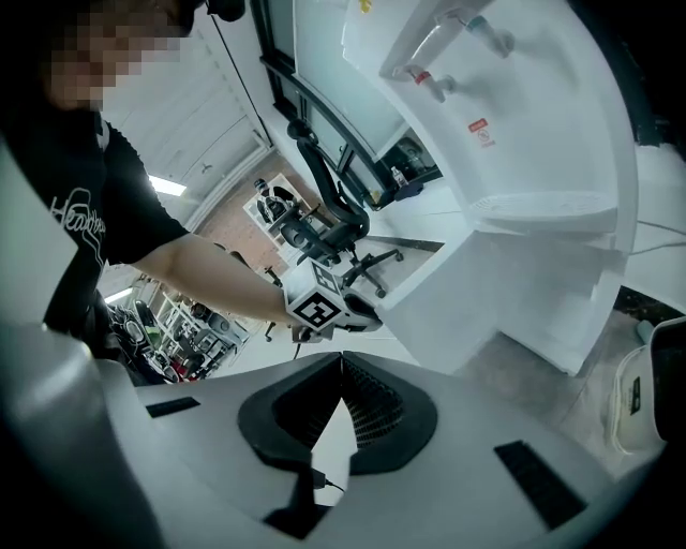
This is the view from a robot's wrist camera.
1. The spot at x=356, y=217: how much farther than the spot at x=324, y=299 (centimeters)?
76.2 centimetres
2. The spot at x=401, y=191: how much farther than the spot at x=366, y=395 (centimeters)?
99.6 centimetres
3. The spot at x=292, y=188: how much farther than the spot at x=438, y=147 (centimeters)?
290.5 centimetres
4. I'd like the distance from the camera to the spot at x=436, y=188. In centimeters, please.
72.6 centimetres
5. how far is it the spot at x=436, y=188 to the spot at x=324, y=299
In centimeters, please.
86.2 centimetres
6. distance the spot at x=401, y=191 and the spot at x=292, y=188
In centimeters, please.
281.6 centimetres
